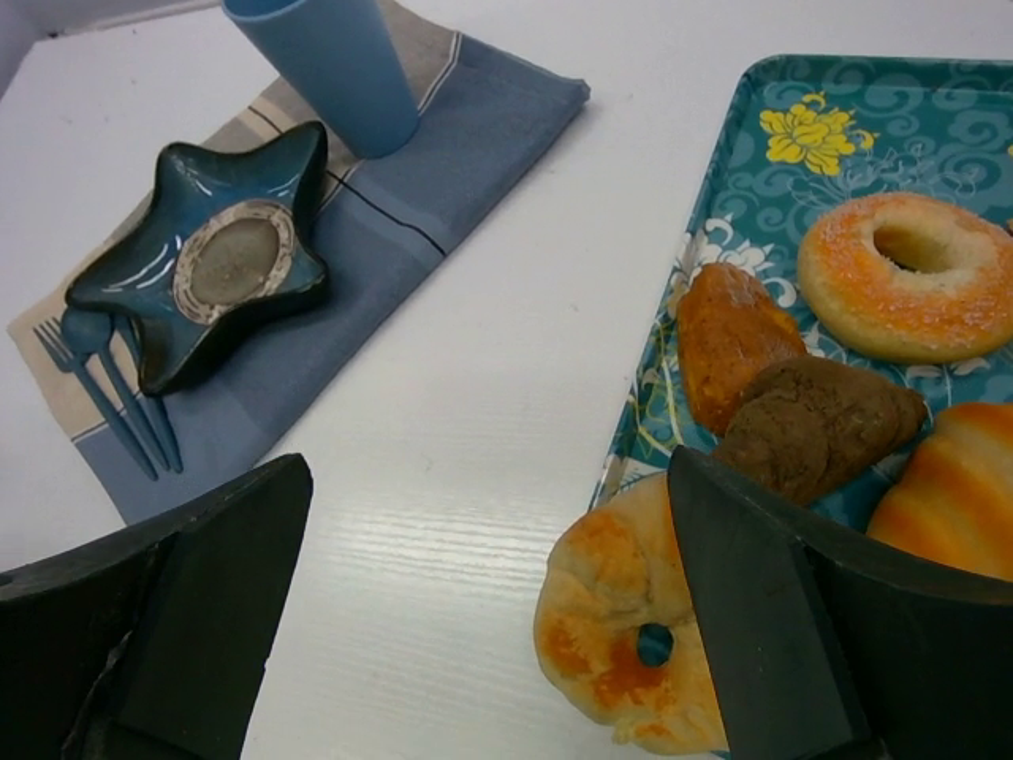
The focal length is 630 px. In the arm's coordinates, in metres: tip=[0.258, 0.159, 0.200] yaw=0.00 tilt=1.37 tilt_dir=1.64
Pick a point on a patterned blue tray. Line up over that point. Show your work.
Patterned blue tray: at (825, 130)
Spot straight below the gripper: (590, 565)
Gap right in the image ≈ 0.147 m
Gap up in the image ≈ 0.242 m
Image right, in the arm's axes = (cos(yaw), sin(yaw)) = (cos(0.00), sin(0.00)) = (1.000, 0.000)
Image up, in the arm's axes = (-sin(yaw), cos(yaw)) = (0.000, 1.000)
Move = gap right · image right + gap up · image up = 0.147 · (1.000, 0.000) + 0.242 · (0.000, 1.000) = (0.147, 0.242) m
Goal = tip + move = (0.258, 0.159) + (0.147, 0.242) = (0.405, 0.401) m
Length of the move = √(0.147² + 0.242²) = 0.283 m
Lined up before the move (within 0.02 m)? 0.283 ≥ 0.02, so no
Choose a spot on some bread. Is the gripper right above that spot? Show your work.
Bread: at (947, 510)
Spot straight below the gripper: (590, 565)
Gap right in the image ≈ 0.133 m
Gap up in the image ≈ 0.011 m
Image right, in the arm's axes = (cos(yaw), sin(yaw)) = (cos(0.00), sin(0.00)) = (1.000, 0.000)
Image up, in the arm's axes = (-sin(yaw), cos(yaw)) = (0.000, 1.000)
Move = gap right · image right + gap up · image up = 0.133 · (1.000, 0.000) + 0.011 · (0.000, 1.000) = (0.133, 0.011) m
Goal = tip + move = (0.258, 0.159) + (0.133, 0.011) = (0.391, 0.170) m
Length of the move = √(0.133² + 0.011²) = 0.133 m
Lined up (within 0.02 m)? 0.133 ≥ 0.02, so no
